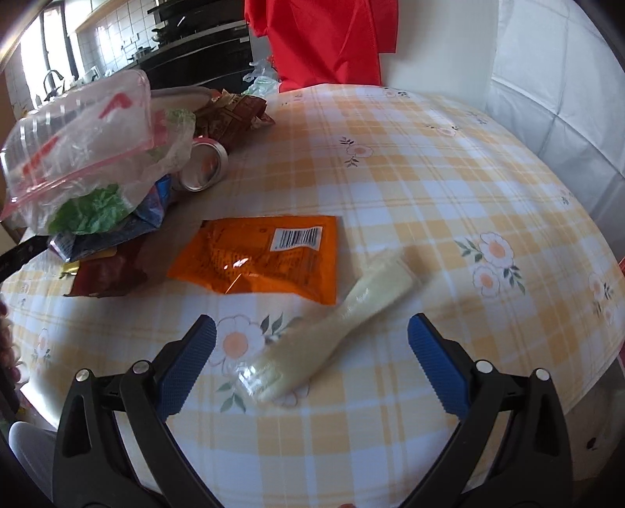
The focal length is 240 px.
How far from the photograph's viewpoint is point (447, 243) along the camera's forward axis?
170 millimetres

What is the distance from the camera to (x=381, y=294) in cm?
13.9

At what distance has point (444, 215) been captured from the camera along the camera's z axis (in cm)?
18.9

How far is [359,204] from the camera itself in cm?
20.1

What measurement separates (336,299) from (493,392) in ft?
0.360

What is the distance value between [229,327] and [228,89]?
196.6 cm

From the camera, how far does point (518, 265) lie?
0.494ft

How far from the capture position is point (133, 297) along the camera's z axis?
0.513 ft

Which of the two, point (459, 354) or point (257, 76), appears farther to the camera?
point (257, 76)

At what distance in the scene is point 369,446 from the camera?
94 mm

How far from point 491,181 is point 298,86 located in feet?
1.398

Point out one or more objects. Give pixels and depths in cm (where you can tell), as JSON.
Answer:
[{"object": "zip bag", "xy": [78, 137]}, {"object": "can", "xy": [205, 164], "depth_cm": 21.2}, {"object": "pale crumpled clear wrapper", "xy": [332, 324]}, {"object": "checked tablecloth", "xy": [430, 176], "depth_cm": 22.3}, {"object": "orange snack packet", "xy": [266, 258], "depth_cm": 16.2}]

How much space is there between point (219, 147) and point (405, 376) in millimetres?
247

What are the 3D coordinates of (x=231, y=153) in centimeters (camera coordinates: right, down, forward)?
(-10.3, -12.2, 27.5)

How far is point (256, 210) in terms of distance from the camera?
0.205 metres

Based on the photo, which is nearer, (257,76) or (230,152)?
(230,152)

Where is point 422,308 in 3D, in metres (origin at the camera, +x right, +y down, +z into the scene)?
(0.071, 0.038, 0.141)

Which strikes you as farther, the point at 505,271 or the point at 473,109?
the point at 473,109
